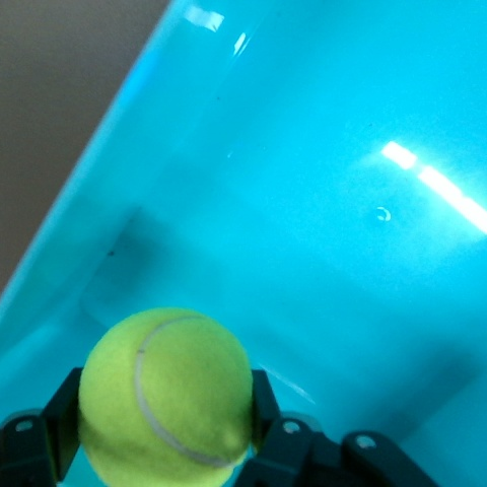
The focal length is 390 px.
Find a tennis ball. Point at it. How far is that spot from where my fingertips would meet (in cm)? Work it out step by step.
Where the fingertips would meet: pixel (171, 388), depth ≈ 16.4 cm
Tennis ball: pixel (164, 420), depth ≈ 12.0 cm
Forward = object depth - fingertip depth = 12.0 - 16.4 = -4.4 cm
Right of the fingertips ≈ 0.1 cm
Down from the fingertips ≈ -0.6 cm
Total distance = √(forward² + right² + down²) = √((-4.4)² + 0.1² + (-0.6)²) = 4.4 cm
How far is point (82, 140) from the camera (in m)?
0.21
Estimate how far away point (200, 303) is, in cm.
23.0
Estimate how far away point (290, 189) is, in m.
0.21
